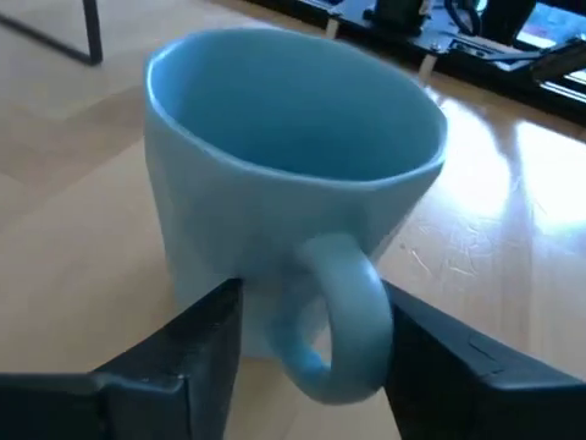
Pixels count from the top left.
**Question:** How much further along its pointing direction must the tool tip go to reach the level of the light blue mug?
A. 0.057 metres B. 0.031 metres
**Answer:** A

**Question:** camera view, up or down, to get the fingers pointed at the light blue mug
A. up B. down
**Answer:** A

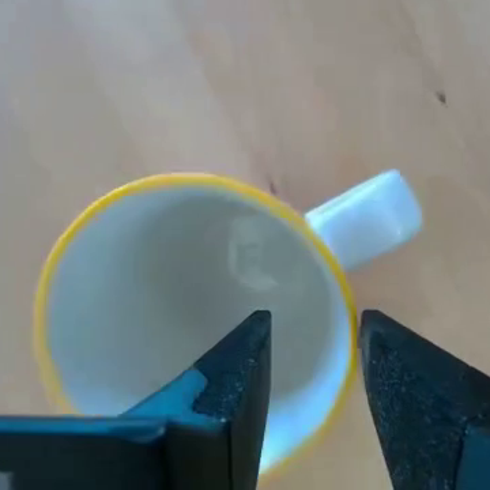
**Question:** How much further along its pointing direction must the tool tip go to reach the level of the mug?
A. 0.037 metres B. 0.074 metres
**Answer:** B

